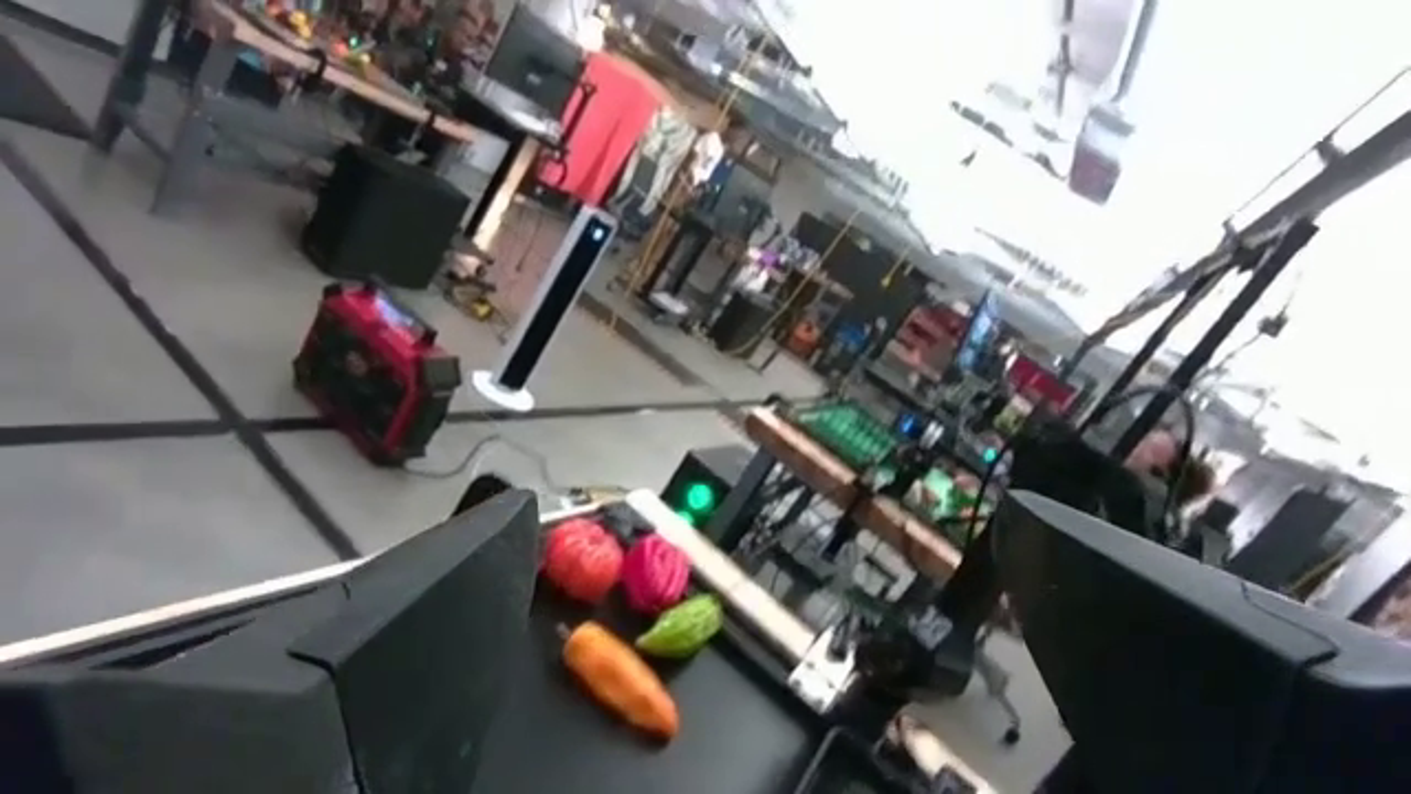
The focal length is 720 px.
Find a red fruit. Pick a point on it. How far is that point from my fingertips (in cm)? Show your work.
Where the fingertips would meet: at (776, 528), depth ≈ 11.0 cm
Red fruit: at (658, 563), depth ≈ 75.8 cm
Forward = object depth - fingertip depth = 75.8 - 11.0 = 64.8 cm
Right of the fingertips ≈ -6.5 cm
Down from the fingertips ≈ 15.1 cm
Straight-line distance = √(forward² + right² + down²) = √(64.8² + (-6.5)² + 15.1²) = 66.9 cm
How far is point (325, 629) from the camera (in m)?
0.06
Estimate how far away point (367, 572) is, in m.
0.08
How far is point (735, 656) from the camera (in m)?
0.79
